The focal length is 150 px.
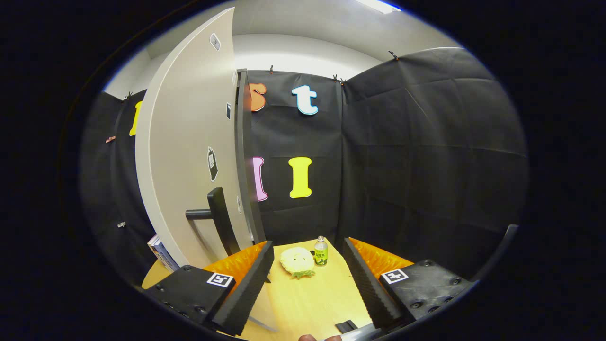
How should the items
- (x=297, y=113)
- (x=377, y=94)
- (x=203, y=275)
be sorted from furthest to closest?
(x=297, y=113)
(x=377, y=94)
(x=203, y=275)

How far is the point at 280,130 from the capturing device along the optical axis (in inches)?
37.34

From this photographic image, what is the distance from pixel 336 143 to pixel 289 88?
559mm

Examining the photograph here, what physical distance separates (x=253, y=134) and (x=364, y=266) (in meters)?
0.966

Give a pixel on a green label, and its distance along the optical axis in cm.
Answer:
(321, 252), 67.0 cm

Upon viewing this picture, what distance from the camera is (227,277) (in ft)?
0.224

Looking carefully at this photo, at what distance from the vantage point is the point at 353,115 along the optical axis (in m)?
0.938

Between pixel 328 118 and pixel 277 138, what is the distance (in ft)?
1.301

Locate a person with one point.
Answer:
(308, 337)

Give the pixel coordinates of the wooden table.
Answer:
(307, 298)

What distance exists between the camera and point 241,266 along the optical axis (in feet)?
0.301

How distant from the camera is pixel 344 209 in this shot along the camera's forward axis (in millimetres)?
1136

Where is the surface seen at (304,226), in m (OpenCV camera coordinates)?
(-0.013, 0.428, 1.108)

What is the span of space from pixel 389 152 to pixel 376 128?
0.603 feet

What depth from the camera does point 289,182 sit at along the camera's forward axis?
1021 mm

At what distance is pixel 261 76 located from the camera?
84.0 centimetres

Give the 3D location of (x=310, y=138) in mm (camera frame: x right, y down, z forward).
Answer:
(30, -297, 1011)

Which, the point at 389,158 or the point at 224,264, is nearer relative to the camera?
the point at 224,264

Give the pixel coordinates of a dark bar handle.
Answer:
[218, 218]

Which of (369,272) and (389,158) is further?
(389,158)

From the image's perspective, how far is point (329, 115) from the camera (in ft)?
3.319
